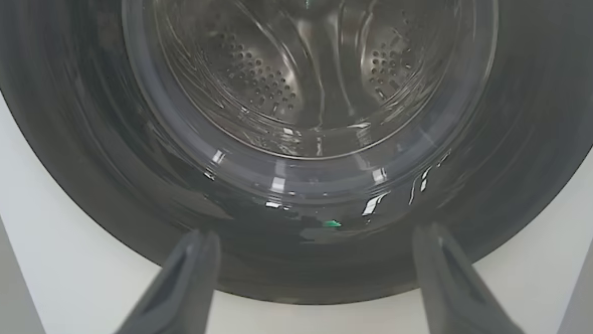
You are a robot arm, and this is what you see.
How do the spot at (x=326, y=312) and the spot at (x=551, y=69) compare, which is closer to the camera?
spot at (x=551, y=69)
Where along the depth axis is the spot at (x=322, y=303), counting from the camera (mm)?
489
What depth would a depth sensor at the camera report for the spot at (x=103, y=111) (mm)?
411
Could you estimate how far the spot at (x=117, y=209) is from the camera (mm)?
440
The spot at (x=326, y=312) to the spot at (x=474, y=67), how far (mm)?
299
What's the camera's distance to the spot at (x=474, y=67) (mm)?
407
